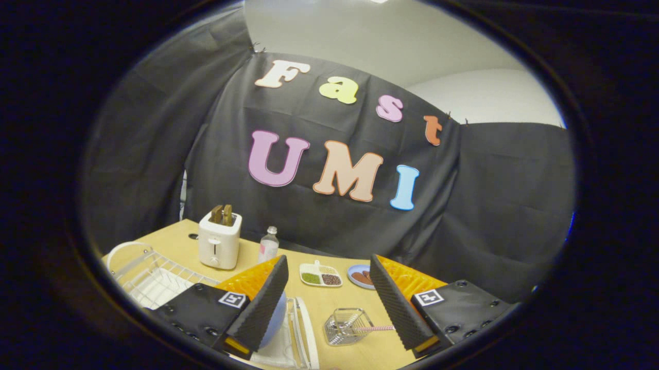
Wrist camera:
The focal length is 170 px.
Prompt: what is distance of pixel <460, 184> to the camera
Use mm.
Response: 954 millimetres

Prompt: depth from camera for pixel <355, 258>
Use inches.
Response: 34.9 inches

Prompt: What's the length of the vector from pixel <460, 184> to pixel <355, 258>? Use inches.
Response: 36.4 inches

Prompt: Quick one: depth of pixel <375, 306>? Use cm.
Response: 41.3 centimetres

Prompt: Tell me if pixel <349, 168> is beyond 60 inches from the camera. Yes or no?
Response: No

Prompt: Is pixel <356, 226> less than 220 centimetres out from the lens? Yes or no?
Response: Yes

